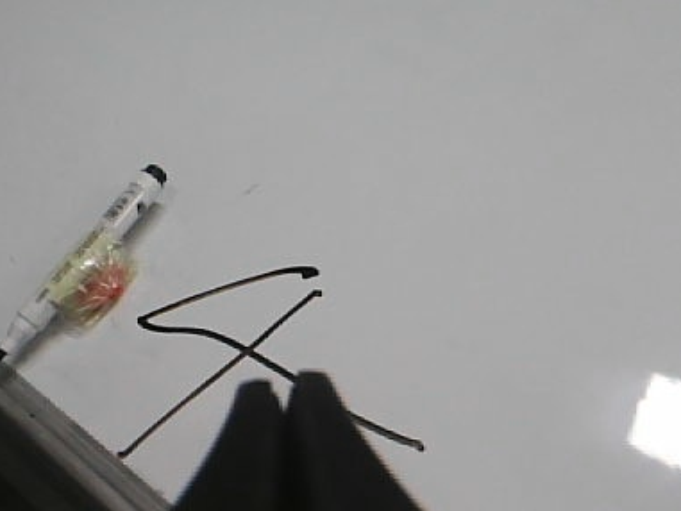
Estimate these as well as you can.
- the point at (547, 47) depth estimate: 494 millimeters
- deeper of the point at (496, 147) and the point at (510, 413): the point at (496, 147)
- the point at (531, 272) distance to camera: 412 millimeters
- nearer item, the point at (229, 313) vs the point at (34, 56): the point at (229, 313)
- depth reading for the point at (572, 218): 425 millimeters
